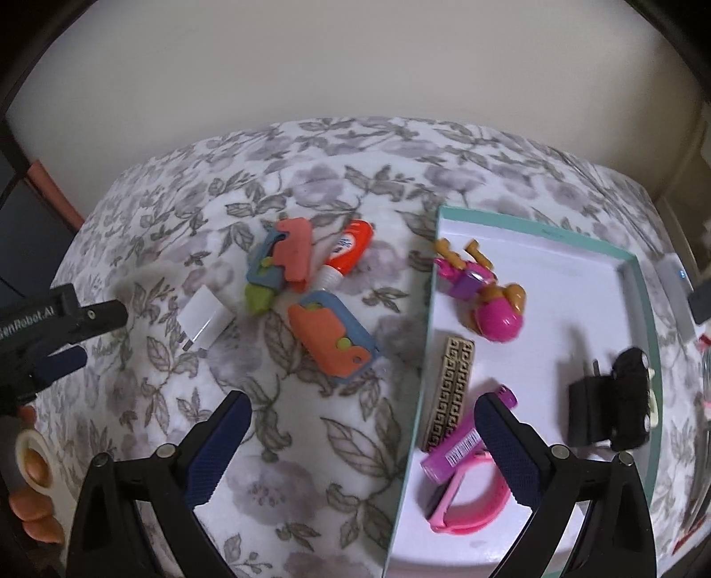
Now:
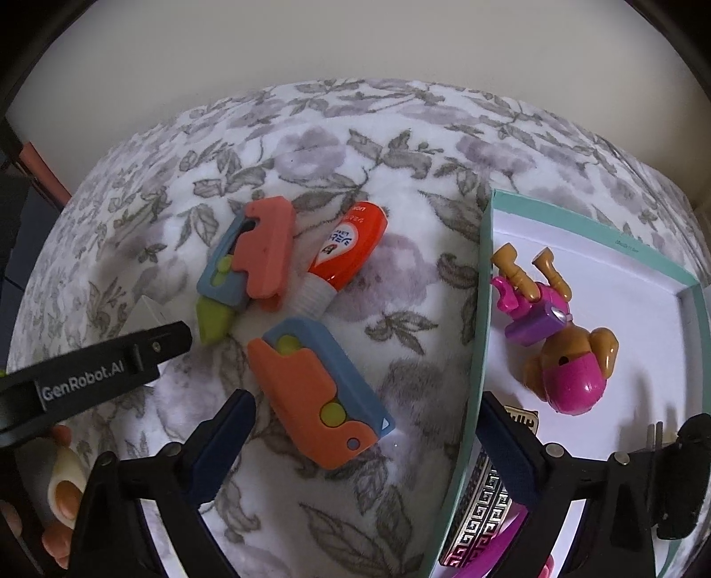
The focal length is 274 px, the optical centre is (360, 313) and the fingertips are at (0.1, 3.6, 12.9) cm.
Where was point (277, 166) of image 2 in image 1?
[295, 195]
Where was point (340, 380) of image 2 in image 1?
[348, 325]
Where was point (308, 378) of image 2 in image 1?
[328, 324]
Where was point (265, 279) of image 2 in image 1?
[297, 269]
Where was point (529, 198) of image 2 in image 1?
[471, 208]
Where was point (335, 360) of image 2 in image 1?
[344, 314]
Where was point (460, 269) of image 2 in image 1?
[423, 260]
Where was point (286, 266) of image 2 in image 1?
[309, 263]
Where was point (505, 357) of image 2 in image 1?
[453, 312]
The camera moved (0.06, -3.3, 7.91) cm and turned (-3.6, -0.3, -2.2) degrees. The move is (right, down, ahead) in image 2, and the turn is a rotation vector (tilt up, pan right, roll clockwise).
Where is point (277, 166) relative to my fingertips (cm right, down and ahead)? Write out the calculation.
Match in image 1: (295, 195)
Lens distortion: too large to triangulate
Estimated depth ≈ 19.3 cm
Right of the camera ≈ -6.7 cm
Down from the camera ≈ -11.9 cm
From the fingertips = (right, down, depth) - fingertips = (-6.7, -11.9, 19.3) - (0.1, 3.6, 12.9) = (-6.8, -15.5, 6.4) cm
Between the fingers? no
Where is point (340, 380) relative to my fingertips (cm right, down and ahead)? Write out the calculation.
Match in image 1: (348, 325)
Lens distortion: small
Corrected for the turn = (348, 325) rotated by (3.6, 0.3, 2.2) degrees = (349, 307)
Shift in y = 307 - 380 = -73 px
Pixels from centre = 307 - 313 = -6 px
Depth = (focal length × move down - pixels from centre × move ahead) / shift = (274 × (-3.3) - (-6) × 7.91) / (-73) = (-904.2 - (-47.46)) / (-73) = -856.74 / (-73) = 11.7 cm
Right of the camera = (x - centre x) × depth / focal length = (340 - 360) × 11.7 / 274 = -0.9 cm
Down from the camera = (y - centre y) × depth / focal length = (380 - 313) × 11.7 / 274 = 2.9 cm
From the fingertips = (right, down, depth) - fingertips = (-0.9, 2.9, 11.7) - (0.1, 3.6, 12.9) = (-1.0, -0.7, -1.2) cm
Between the fingers? yes
